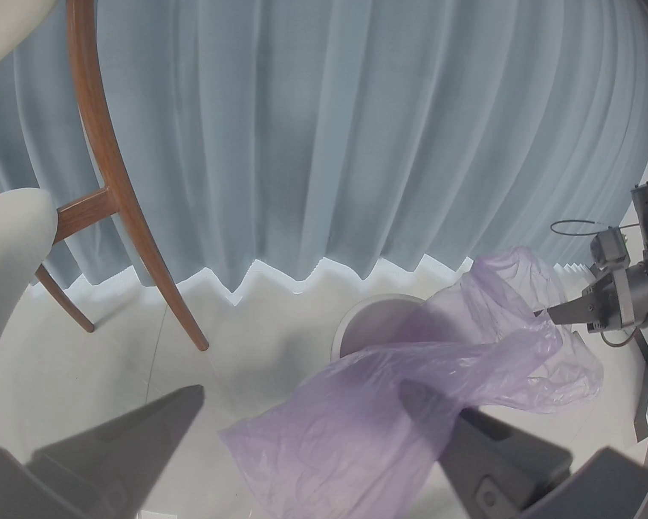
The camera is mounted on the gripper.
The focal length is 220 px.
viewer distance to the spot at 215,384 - 379mm
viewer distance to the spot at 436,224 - 576mm
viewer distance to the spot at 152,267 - 244mm
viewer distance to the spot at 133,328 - 417mm
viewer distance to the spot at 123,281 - 503mm
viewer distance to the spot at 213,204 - 365mm
